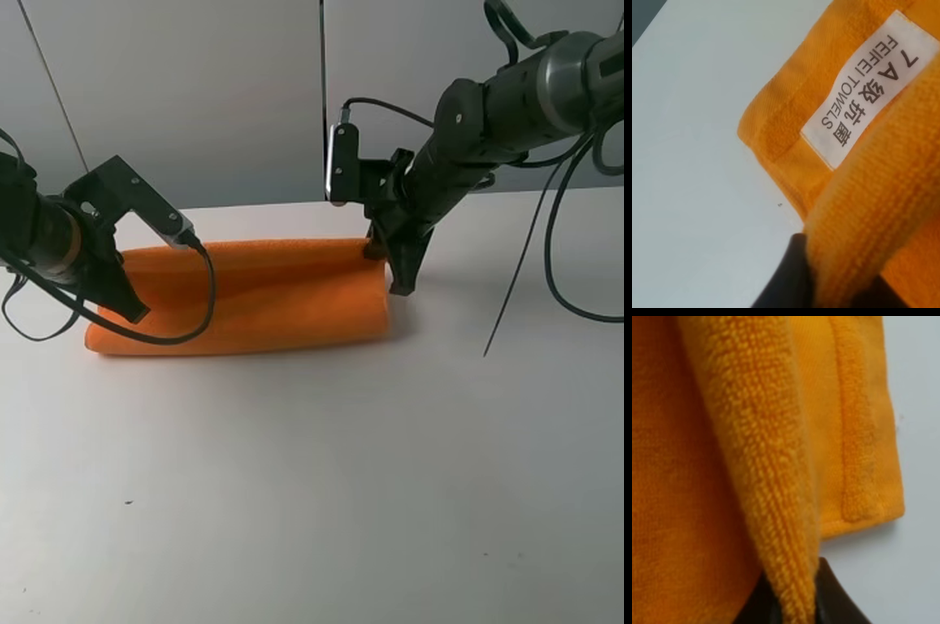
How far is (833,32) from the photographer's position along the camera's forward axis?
0.209 m

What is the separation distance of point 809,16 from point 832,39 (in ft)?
0.096

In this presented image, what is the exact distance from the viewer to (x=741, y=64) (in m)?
0.253

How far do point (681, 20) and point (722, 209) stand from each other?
0.140m

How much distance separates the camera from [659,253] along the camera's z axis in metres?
0.276

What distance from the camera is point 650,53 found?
30.0 cm

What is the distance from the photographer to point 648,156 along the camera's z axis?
0.291 meters

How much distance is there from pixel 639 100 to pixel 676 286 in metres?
0.139

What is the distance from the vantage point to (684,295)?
26.1 centimetres

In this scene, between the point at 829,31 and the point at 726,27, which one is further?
the point at 726,27

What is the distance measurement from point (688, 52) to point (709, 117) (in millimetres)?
52

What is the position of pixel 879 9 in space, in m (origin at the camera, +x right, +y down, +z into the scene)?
(0.047, -0.073, 0.197)

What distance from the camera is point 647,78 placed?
0.299 m

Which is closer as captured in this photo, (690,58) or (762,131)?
(762,131)

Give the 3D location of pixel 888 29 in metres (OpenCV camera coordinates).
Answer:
(0.051, -0.063, 0.195)

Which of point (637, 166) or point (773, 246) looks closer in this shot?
point (773, 246)

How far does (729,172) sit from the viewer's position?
250mm

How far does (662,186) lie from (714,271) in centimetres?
7.3

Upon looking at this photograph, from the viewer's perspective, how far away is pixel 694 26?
0.910 feet

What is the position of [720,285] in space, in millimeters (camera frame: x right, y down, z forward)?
(-41, 82, 246)

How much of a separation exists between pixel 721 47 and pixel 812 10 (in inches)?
2.73
